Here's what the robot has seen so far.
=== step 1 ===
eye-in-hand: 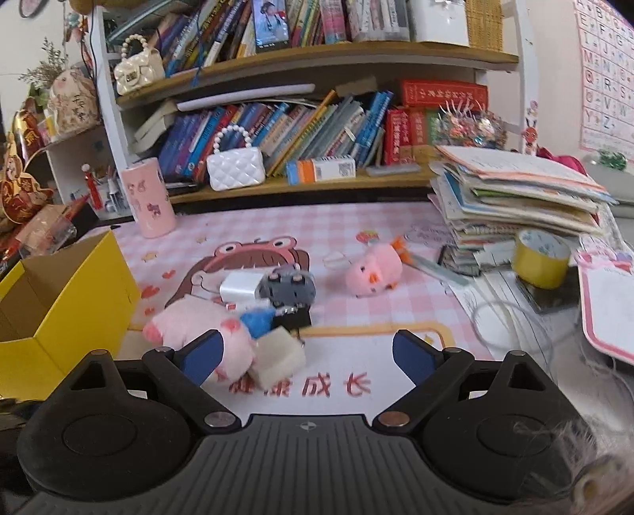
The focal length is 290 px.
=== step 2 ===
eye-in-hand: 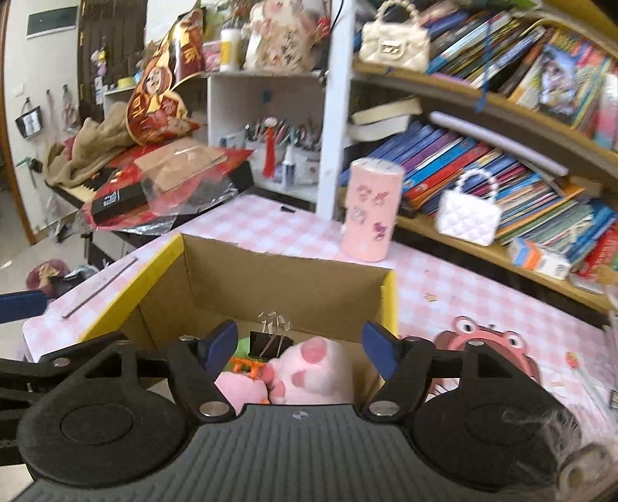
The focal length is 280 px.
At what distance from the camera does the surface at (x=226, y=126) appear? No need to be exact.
about 820 millimetres
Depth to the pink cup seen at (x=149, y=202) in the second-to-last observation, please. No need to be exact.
about 557 millimetres
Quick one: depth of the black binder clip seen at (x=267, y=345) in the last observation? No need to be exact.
about 284 millimetres
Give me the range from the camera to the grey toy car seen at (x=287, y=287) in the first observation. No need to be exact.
about 353 millimetres
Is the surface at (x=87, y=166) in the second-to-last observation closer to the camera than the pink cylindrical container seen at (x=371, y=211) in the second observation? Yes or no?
no
